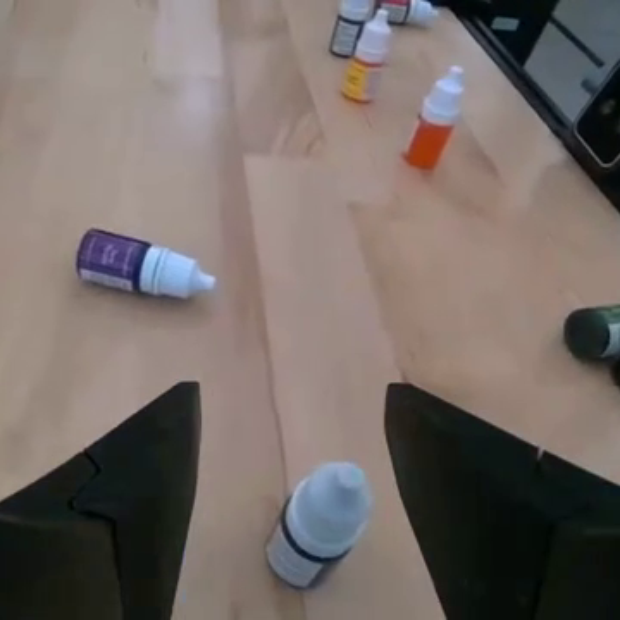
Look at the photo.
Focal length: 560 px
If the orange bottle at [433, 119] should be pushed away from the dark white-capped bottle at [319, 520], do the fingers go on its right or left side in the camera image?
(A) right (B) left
B
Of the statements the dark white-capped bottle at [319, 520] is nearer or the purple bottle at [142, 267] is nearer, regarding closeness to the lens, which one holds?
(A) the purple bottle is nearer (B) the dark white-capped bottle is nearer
B
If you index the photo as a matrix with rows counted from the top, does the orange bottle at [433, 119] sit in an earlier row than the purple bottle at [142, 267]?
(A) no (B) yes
B
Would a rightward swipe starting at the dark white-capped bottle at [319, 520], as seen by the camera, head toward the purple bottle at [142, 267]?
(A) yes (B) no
B
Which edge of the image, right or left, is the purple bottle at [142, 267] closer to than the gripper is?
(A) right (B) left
B
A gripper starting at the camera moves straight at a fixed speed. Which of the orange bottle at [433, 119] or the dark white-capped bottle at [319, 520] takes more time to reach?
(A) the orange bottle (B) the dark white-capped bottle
A
